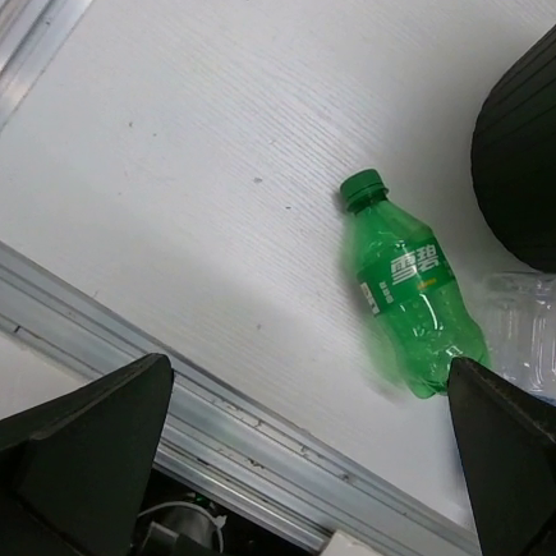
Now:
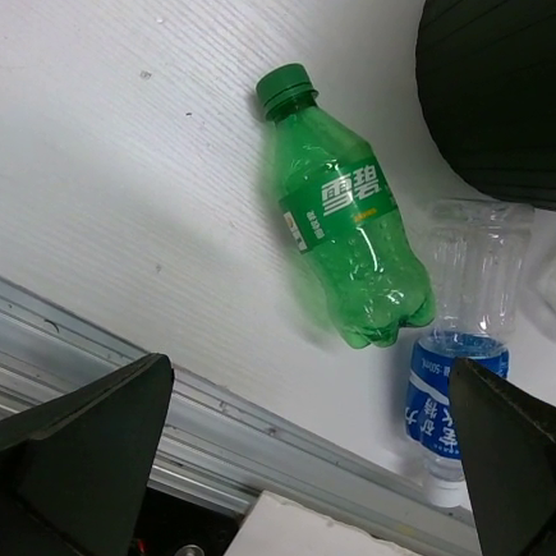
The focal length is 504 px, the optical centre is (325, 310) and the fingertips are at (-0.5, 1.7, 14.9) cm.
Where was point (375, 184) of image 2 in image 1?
[435, 259]
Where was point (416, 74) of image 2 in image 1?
[471, 173]
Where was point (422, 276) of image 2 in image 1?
[478, 335]
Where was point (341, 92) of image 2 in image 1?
[409, 189]
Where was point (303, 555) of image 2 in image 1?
out of view
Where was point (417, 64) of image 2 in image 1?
[472, 165]
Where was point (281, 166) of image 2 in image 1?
[359, 247]
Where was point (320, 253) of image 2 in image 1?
[390, 315]
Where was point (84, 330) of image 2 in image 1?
[196, 376]
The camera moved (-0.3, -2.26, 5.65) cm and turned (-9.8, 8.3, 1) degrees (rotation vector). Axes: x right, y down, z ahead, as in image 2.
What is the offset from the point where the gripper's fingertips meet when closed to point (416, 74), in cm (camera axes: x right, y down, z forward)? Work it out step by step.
In image 1: (471, 173)
Lens distortion: small
With the camera's turn undone = (471, 173) rotated by (9.8, -8.3, -1) degrees = (398, 79)
Shift in x = 398 - 416 = -18 px
Pixels from centre = 398 - 325 = 73 px
Depth = (focal length * move right - pixels from centre * move ahead) / shift = (504 * (-0.3) - 73 * 5.65) / (-18) = (-151.2 - 412.45) / (-18) = -563.65 / (-18) = 31.3 cm
Right of the camera: about 5.7 cm
Down from the camera: about -14.8 cm
Offset = (right, down, depth) - fingertips = (5.7, -14.8, 31.3) - (-0.5, 1.7, 14.9) = (6.2, -16.5, 16.4) cm
Between the fingers? no
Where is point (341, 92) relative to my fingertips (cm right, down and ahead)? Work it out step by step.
In image 1: (409, 189)
Lens distortion: small
With the camera's turn undone = (409, 189) rotated by (9.8, -8.3, -1) degrees = (335, 94)
Shift in x = 335 - 341 = -6 px, too small to triangulate
Depth: about 29.9 cm
Right of the camera = (x - centre x) * depth / focal length = (341 - 325) * 29.9 / 504 = 0.9 cm
Down from the camera = (y - centre y) * depth / focal length = (92 - 310) * 29.9 / 504 = -12.9 cm
Offset = (right, down, depth) - fingertips = (0.9, -12.9, 29.9) - (-0.5, 1.7, 14.9) = (1.4, -14.6, 15.0) cm
Between the fingers? no
